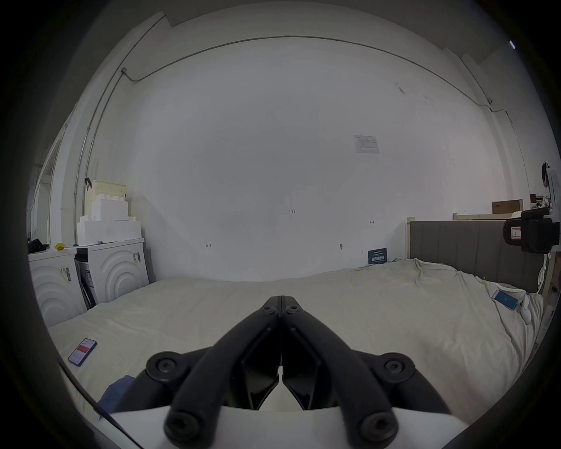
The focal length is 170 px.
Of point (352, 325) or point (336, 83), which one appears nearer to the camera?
point (352, 325)

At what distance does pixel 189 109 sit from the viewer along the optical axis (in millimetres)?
1159

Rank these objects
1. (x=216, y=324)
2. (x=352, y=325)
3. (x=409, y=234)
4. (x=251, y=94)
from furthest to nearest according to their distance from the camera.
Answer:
(x=251, y=94)
(x=409, y=234)
(x=216, y=324)
(x=352, y=325)

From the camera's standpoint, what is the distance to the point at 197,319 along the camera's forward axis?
22.07 inches

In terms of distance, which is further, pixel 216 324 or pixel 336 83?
pixel 336 83

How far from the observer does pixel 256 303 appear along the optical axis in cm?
74.1

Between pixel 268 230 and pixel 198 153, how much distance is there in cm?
84.4

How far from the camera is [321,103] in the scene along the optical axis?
1.142m

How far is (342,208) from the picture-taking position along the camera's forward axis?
1153mm

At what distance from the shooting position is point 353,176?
3.771ft

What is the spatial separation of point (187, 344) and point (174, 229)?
1021mm

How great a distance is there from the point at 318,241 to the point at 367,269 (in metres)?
0.407

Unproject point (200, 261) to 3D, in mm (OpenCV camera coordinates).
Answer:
(-630, 285, 1171)

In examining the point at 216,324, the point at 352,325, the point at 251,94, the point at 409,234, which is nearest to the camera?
the point at 352,325

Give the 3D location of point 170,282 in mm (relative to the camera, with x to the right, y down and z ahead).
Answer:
(-812, 423, 991)

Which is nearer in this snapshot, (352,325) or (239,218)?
(352,325)

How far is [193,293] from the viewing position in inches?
33.15

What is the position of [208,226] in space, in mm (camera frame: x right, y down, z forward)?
(-548, 8, 1169)

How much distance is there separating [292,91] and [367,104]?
70.6cm

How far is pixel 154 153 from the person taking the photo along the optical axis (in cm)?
117.2

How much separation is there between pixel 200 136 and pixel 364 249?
160.6 cm

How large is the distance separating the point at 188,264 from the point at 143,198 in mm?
774

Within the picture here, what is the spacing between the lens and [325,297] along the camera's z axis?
731 millimetres
